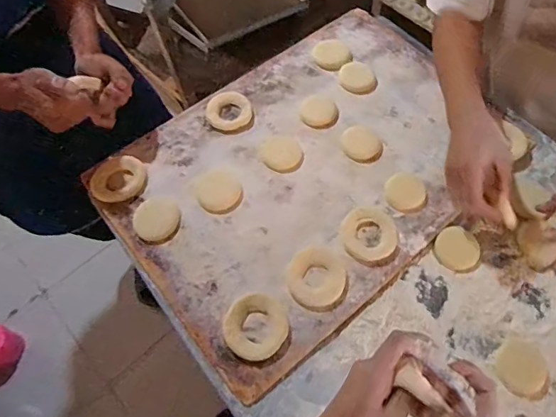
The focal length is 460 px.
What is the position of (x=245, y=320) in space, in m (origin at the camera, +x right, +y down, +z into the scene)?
(-0.038, 0.143, 0.607)

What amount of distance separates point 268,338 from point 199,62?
1450mm

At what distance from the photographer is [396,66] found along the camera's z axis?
31.30 inches

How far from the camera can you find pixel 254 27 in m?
1.871

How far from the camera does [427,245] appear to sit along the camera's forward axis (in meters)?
0.642

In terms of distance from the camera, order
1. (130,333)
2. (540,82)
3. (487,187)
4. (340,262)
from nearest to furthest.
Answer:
(487,187) → (340,262) → (540,82) → (130,333)

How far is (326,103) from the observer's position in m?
0.771

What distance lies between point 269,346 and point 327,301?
0.093 meters

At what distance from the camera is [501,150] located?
561 millimetres

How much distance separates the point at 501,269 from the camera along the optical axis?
2.021 ft

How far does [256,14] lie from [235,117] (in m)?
1.259

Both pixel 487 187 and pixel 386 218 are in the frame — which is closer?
pixel 487 187

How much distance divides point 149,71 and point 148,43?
19.5cm

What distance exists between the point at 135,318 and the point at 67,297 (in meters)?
0.254

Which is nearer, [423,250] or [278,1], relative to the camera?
[423,250]

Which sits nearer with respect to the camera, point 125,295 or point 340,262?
point 340,262

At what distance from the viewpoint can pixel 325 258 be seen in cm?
64.1

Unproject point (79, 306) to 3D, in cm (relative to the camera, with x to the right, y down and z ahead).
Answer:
(-69.5, 34.5, 174.5)

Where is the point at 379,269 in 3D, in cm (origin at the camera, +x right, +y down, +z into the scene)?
(14.3, 8.4, 62.7)

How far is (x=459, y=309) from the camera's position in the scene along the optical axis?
1.974 feet

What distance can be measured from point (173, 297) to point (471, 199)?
413mm

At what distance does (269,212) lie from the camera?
68.3cm

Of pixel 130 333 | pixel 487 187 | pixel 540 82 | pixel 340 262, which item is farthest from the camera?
pixel 130 333
